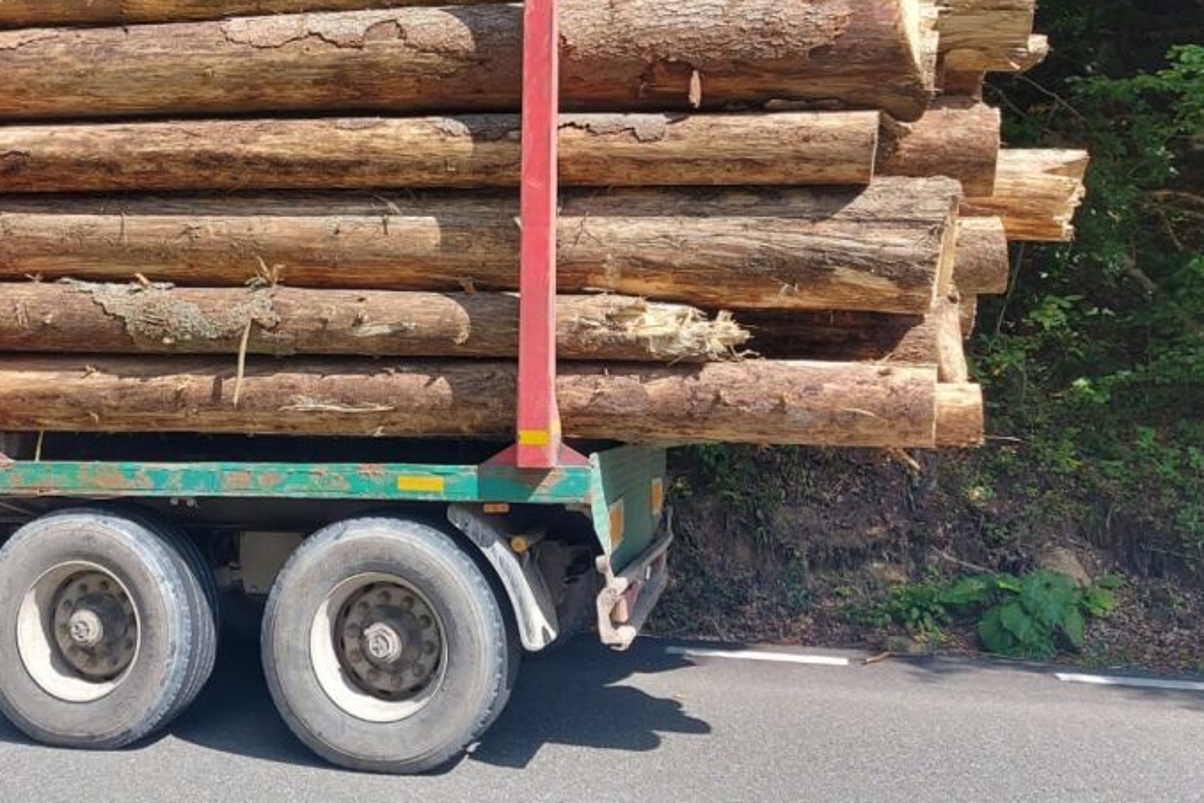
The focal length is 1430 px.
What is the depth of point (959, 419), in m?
5.699
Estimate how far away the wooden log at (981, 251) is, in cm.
644.5
